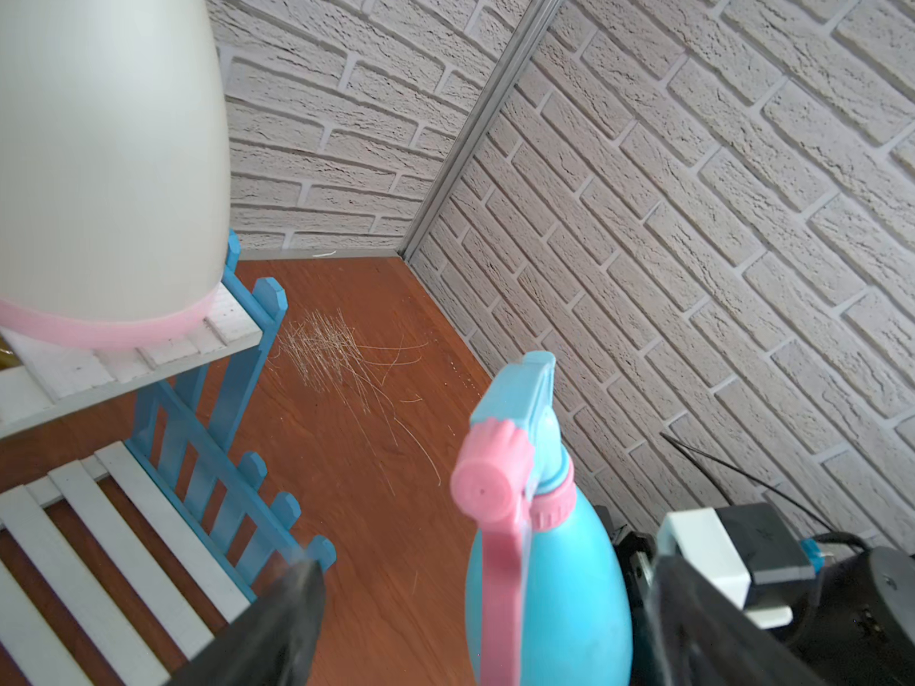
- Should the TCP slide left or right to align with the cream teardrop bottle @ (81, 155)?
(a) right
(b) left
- (b) left
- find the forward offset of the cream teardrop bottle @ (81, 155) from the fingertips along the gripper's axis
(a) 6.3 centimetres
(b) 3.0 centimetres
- (a) 6.3 centimetres
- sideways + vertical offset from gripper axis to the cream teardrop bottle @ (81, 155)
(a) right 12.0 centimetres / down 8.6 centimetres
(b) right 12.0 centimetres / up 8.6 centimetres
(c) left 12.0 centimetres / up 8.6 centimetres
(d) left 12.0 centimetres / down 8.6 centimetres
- (c) left 12.0 centimetres / up 8.6 centimetres
